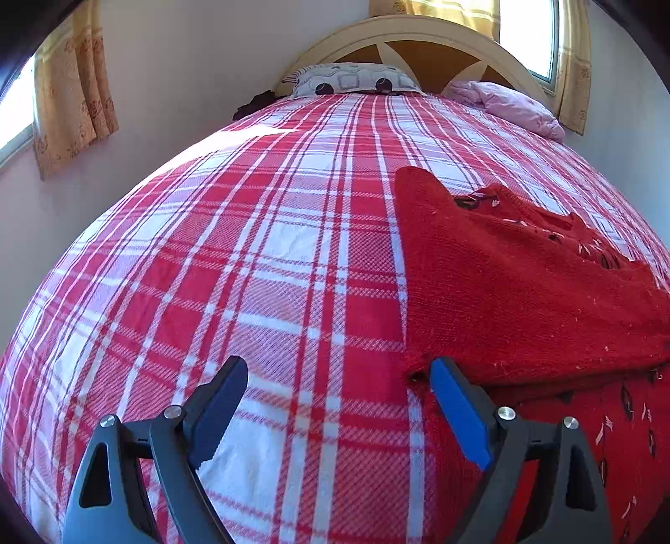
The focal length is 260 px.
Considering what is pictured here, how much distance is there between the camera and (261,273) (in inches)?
6.86

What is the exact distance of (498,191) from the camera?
225mm

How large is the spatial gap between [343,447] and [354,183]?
0.799ft

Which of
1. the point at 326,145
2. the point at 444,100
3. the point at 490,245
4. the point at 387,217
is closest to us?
the point at 490,245

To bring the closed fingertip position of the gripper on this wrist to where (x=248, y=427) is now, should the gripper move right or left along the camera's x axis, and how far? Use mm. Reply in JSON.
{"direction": "left", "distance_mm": 43}

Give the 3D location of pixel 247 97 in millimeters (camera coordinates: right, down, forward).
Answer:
(-596, -1266, 1289)

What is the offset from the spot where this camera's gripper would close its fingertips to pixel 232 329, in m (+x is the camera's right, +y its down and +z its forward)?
(-0.062, -0.010, 0.012)

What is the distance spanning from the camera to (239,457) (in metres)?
0.095

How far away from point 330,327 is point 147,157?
4.634 ft

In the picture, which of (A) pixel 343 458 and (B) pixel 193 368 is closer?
(A) pixel 343 458

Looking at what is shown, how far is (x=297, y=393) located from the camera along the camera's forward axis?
0.119 meters

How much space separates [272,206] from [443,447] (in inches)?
9.14

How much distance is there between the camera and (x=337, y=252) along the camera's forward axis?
0.623 feet

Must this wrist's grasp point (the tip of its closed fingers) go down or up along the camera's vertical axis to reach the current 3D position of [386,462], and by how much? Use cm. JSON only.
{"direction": "down", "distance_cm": 4.3}

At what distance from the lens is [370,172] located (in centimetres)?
27.9

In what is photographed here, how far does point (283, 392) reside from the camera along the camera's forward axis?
0.391 feet

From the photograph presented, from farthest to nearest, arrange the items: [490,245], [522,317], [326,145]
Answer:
[326,145]
[490,245]
[522,317]

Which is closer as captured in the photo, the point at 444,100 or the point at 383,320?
the point at 383,320

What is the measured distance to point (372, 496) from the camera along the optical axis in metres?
0.084

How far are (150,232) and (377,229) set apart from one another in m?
0.226

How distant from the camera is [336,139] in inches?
14.71

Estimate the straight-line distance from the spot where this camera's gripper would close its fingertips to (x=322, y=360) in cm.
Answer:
0.8

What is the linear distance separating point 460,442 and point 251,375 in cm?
10.4

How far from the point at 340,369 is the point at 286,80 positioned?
4.696ft

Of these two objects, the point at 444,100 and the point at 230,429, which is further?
the point at 444,100

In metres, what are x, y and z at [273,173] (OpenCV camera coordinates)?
(-0.077, -0.138, 0.283)

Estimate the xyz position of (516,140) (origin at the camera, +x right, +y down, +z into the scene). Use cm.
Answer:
(52.8, -43.4, 52.5)
